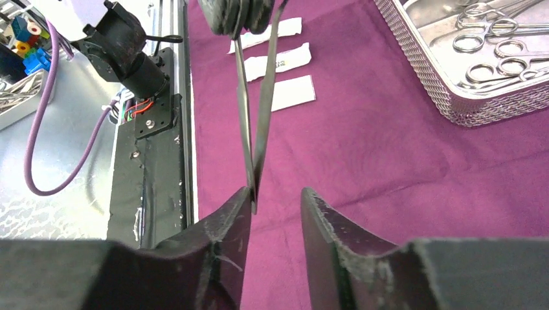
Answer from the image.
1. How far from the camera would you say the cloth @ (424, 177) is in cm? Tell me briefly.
Roughly 28.8 cm.
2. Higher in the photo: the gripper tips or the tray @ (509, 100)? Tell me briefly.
In the photo, the tray @ (509, 100) appears higher than the gripper tips.
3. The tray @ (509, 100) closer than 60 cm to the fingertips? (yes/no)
Yes
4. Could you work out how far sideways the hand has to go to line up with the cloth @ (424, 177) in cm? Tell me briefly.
Looks like 15.3 cm to the right.
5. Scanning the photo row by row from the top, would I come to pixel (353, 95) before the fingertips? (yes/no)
Yes.
